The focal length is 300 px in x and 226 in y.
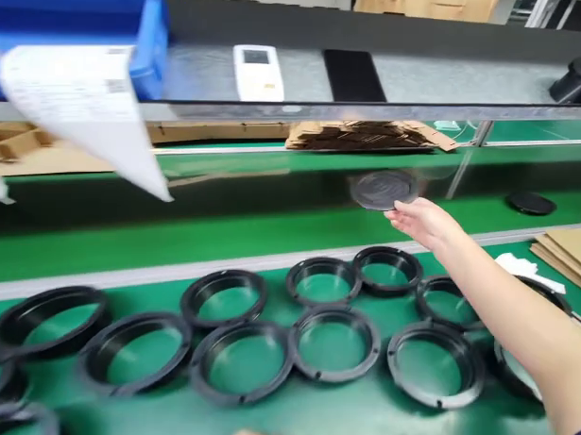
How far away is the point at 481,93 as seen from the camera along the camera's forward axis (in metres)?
0.41

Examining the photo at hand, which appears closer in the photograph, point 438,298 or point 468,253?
point 468,253

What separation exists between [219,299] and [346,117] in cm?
41.1

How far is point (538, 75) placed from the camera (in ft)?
1.47

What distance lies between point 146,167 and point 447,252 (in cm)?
38.0

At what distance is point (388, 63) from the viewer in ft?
1.41

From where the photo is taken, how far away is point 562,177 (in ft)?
5.12

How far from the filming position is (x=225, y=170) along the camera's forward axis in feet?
4.18

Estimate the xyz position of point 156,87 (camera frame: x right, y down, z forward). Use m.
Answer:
(-0.142, -0.188, 0.350)

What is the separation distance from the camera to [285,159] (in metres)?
1.23

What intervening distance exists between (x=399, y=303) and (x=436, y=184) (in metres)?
1.35

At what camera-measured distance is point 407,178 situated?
49.2 cm

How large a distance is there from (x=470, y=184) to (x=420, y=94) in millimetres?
1168

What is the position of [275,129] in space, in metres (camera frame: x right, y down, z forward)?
(-0.052, -0.430, 1.114)

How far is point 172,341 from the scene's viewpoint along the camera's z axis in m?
0.48

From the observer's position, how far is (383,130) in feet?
3.24

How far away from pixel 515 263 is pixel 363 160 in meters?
0.81

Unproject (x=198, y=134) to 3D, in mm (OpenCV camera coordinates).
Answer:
(-304, -379, 1079)

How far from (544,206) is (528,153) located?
836 mm
